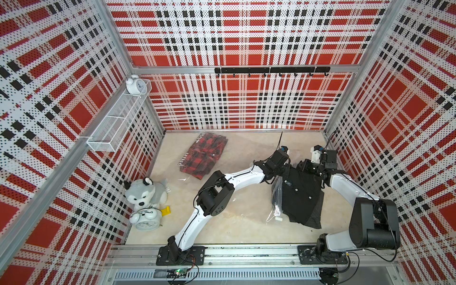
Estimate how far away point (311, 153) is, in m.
0.851
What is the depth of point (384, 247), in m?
0.435
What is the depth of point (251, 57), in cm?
88.7
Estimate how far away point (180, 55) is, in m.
0.877
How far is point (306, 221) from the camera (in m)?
0.817
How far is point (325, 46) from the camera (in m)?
0.850
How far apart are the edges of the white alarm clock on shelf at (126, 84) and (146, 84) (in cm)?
8.7
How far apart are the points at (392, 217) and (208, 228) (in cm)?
69.0
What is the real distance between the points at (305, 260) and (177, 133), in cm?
106.2
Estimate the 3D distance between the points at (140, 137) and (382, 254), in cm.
133.7
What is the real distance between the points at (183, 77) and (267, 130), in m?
0.684
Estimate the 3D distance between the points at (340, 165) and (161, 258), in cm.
110.3
